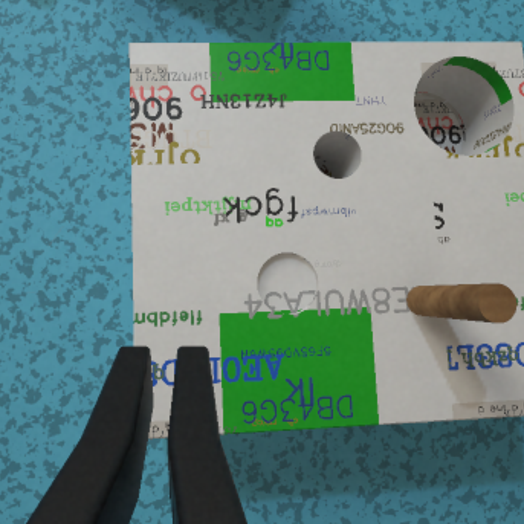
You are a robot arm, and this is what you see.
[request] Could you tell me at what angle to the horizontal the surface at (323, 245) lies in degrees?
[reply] 0
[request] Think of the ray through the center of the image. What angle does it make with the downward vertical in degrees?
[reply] 9
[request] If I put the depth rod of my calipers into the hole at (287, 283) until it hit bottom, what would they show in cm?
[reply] 0.3
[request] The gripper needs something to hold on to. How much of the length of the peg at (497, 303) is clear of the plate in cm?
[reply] 4.2
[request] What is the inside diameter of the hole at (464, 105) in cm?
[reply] 3.6
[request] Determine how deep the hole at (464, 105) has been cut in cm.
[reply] 3.4
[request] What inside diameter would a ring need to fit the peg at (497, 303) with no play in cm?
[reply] 1.0
